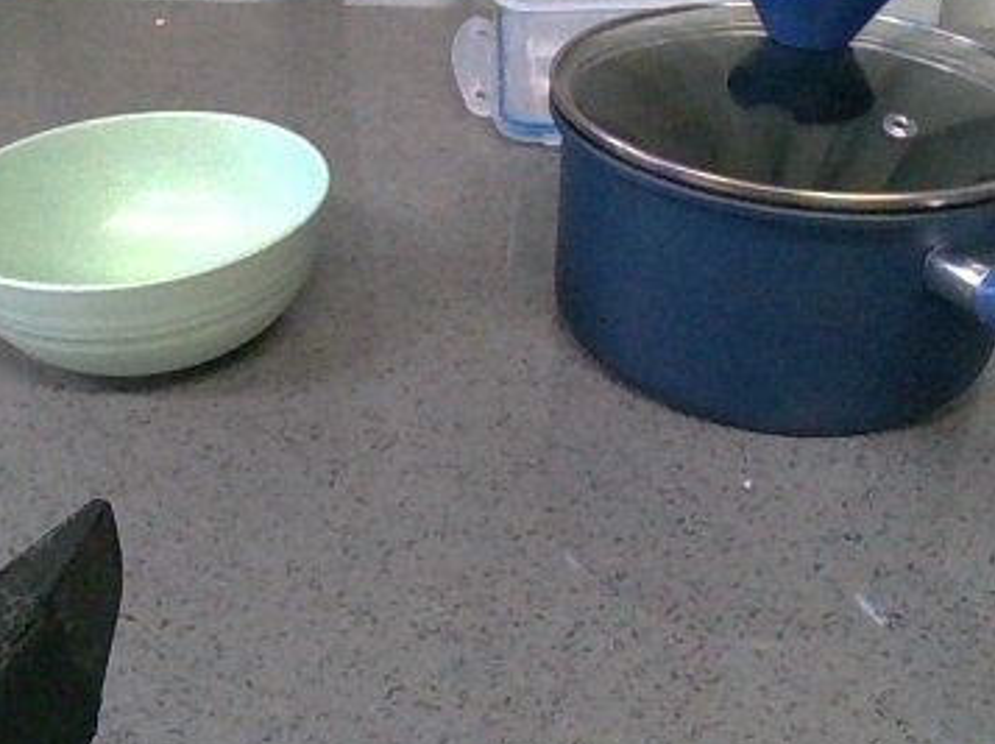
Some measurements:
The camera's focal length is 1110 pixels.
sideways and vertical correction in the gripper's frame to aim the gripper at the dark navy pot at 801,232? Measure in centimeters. right: 8.6 cm, down: 7.4 cm
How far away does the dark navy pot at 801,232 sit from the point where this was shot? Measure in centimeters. 31.1 cm
